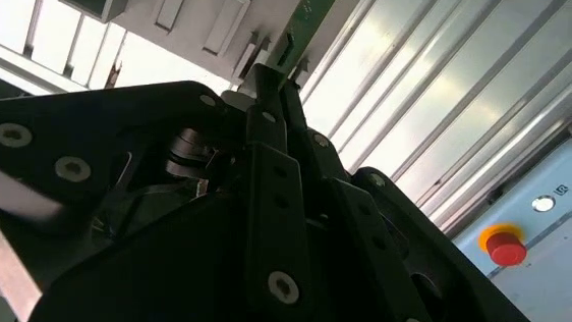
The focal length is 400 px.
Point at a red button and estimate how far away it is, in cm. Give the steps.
Pixel: (507, 252)
Endpoints: (494, 261), (517, 238)
Apparent span = √((517 - 494)² + (261 - 238)²) = 33 px
Actual span ≈ 2.8 cm
Depth = focal length · actual span / apparent span = 400 · 2.8 / 33 = 33.9 cm
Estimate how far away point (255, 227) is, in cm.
7.5
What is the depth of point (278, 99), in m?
0.141
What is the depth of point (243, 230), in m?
0.076
